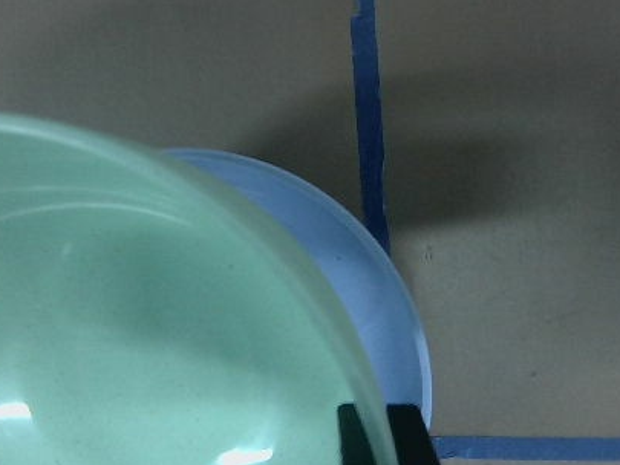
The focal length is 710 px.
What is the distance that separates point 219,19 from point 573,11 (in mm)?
133

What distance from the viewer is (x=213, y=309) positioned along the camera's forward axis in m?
0.187

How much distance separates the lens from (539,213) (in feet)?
0.879

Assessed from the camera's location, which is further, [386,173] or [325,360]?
[386,173]

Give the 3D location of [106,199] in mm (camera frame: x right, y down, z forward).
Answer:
(-51, -8, 180)

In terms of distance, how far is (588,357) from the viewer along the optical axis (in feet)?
0.902

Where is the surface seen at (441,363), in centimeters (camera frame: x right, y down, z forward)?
(5.2, 5.2, 28.5)

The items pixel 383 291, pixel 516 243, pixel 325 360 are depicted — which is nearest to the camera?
pixel 325 360

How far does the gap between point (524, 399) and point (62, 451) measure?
17.4 centimetres

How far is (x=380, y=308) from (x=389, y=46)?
10.0 centimetres

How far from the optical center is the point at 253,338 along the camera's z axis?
7.28 inches

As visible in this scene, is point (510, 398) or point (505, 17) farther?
point (510, 398)

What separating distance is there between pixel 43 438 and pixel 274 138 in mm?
138

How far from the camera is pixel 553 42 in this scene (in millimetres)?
256

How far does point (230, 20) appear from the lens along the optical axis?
27.4cm

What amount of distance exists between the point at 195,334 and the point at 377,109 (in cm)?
12.4

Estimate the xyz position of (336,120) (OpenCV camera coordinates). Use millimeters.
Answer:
(10, -44, 274)

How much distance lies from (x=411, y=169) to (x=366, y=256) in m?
0.050

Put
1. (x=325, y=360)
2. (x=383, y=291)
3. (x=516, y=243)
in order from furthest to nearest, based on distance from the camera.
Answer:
(x=516, y=243) → (x=383, y=291) → (x=325, y=360)

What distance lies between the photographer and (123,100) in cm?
28.7

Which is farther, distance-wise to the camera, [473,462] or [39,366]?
[473,462]

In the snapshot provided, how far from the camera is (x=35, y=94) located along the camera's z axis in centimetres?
29.2

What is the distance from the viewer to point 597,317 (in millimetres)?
272
